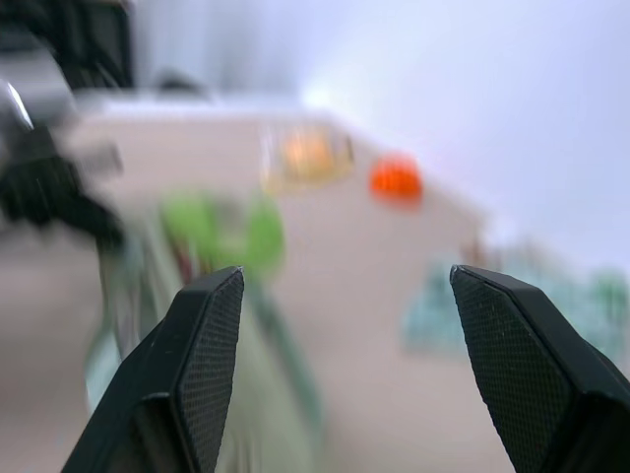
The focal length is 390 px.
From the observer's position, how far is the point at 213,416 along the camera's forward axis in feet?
0.24

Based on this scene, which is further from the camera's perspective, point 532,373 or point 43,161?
point 43,161

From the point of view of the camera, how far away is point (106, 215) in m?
0.30

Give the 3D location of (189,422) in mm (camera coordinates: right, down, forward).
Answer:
(-19, 29, 61)

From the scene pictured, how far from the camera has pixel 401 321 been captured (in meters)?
0.44

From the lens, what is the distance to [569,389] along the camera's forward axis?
5.9cm

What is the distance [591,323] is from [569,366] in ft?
1.67

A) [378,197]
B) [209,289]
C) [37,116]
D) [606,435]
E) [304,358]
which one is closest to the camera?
[606,435]

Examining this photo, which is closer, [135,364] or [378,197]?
[135,364]

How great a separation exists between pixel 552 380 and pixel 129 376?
0.222 feet

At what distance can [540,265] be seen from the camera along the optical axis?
0.62 meters

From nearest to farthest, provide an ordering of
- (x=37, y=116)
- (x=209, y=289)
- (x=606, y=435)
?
(x=606, y=435) < (x=209, y=289) < (x=37, y=116)

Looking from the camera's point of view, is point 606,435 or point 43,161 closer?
point 606,435

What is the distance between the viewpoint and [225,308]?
0.09 metres

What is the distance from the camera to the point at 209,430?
70 millimetres

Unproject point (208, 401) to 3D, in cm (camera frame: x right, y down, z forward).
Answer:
(-1.9, 3.0, 7.0)

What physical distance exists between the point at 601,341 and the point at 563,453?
0.49 metres

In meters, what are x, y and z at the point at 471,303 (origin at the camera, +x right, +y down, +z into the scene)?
(0.039, 0.016, 0.093)

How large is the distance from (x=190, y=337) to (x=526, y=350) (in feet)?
0.19

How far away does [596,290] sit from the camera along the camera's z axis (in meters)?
0.51

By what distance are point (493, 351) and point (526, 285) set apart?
0.051ft

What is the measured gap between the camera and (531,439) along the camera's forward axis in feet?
0.22
